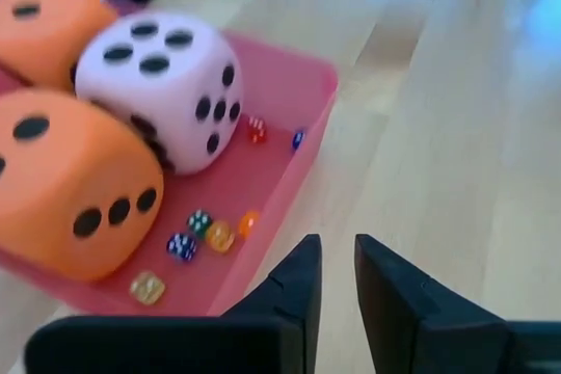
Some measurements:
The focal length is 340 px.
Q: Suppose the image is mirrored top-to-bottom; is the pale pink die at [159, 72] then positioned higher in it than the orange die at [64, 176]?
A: no
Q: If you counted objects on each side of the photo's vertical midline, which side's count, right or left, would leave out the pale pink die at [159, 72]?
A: right
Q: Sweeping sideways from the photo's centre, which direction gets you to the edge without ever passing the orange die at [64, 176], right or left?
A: right
